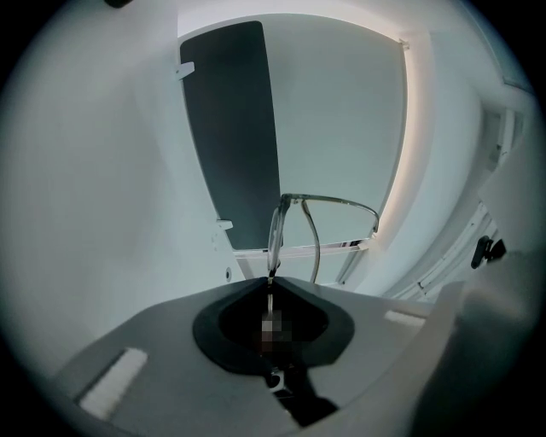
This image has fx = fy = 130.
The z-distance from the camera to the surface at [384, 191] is 59.3 centimetres.
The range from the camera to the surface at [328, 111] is 38.1 centimetres.
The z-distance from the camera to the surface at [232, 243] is 56.8 centimetres.
